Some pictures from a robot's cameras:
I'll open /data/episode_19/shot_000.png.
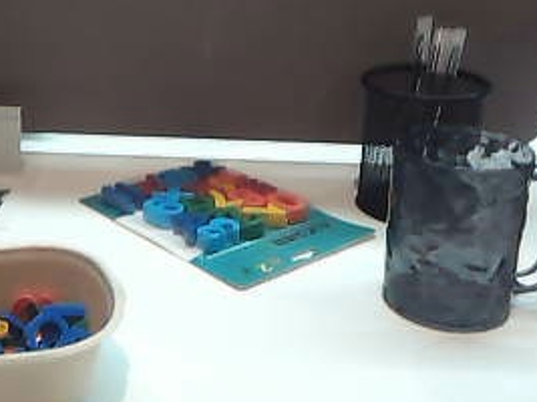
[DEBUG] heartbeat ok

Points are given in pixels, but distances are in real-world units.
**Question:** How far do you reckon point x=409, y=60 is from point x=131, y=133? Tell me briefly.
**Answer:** Close to 23.1 cm.

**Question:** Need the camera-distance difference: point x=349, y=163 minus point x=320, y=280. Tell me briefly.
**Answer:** Point x=349, y=163 is 19.8 cm farther back.

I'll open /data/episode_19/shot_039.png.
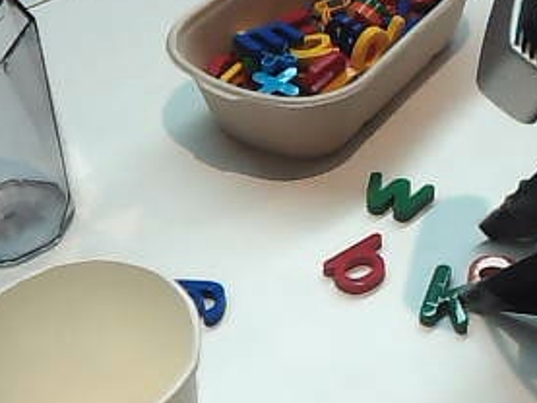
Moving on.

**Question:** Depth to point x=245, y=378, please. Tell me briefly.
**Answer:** Maybe 35.0 cm.

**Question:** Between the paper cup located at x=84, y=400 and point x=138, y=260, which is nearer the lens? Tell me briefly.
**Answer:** The paper cup located at x=84, y=400 is in front.

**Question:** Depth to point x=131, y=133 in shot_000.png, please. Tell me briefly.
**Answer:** Close to 74.8 cm.

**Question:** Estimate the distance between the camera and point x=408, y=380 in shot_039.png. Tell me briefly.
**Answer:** The camera is 34.2 cm from point x=408, y=380 in shot_039.png.

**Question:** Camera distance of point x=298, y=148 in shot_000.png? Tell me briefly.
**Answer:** Roughly 78.5 cm.

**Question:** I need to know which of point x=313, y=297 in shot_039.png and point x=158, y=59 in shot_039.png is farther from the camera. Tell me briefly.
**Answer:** Point x=158, y=59 in shot_039.png is deeper.

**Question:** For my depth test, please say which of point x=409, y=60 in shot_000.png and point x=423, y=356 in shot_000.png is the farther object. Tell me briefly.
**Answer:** Point x=409, y=60 in shot_000.png is further.

